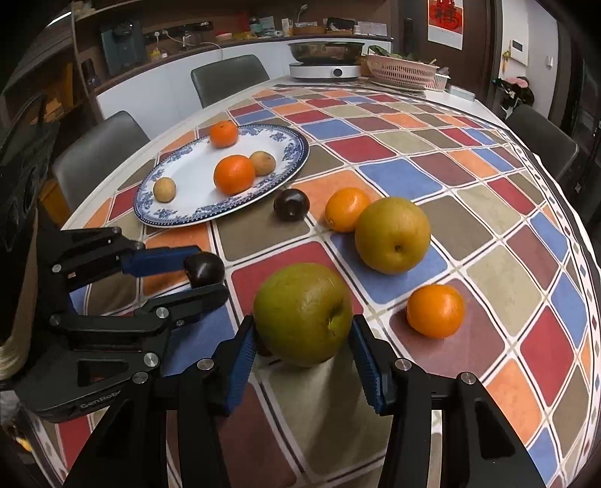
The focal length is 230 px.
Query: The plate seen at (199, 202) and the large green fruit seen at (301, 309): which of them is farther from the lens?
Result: The plate.
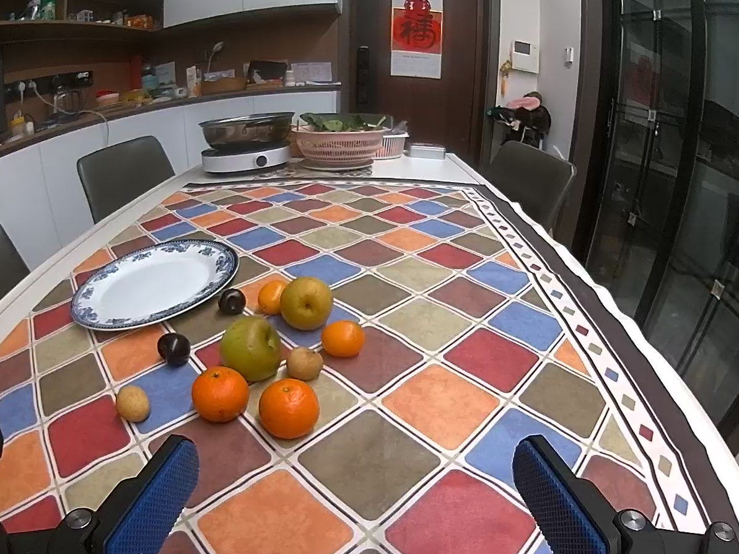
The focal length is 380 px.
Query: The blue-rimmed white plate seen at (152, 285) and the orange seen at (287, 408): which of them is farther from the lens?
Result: The blue-rimmed white plate.
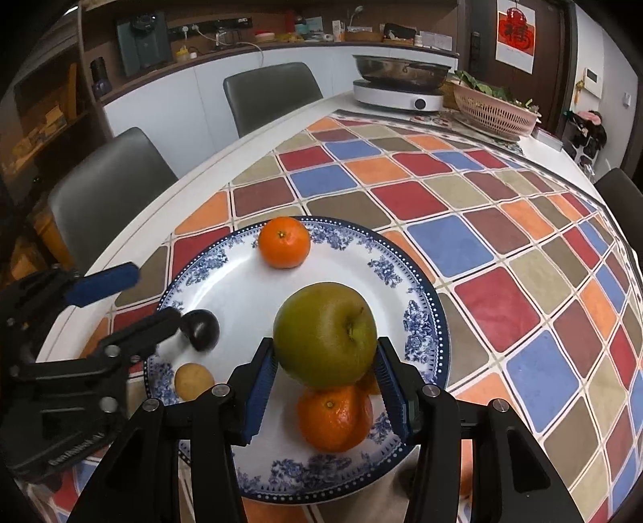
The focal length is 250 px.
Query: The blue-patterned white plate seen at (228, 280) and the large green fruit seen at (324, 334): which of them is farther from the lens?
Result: The blue-patterned white plate.
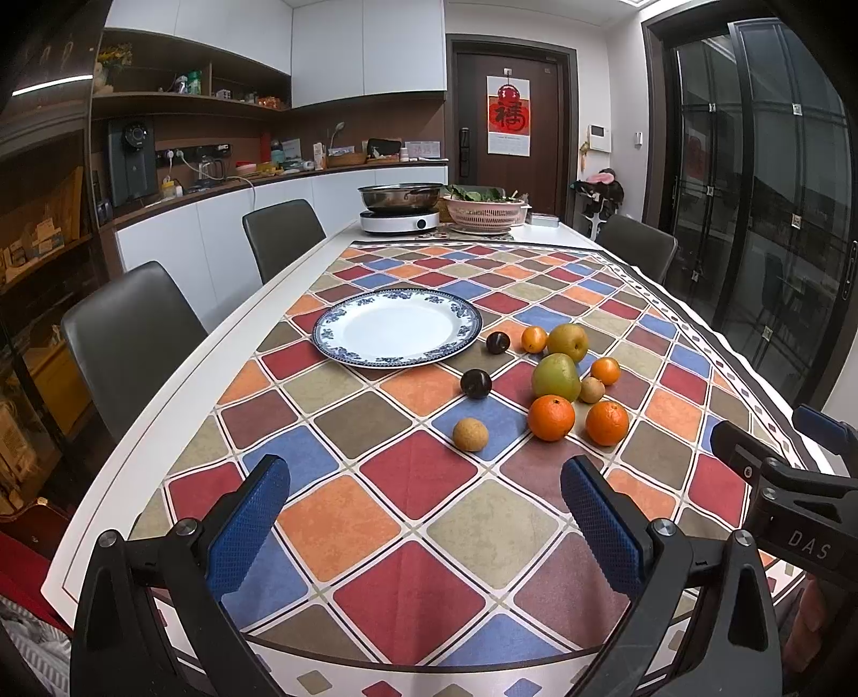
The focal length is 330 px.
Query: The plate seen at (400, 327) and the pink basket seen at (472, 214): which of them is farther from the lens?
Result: The pink basket.
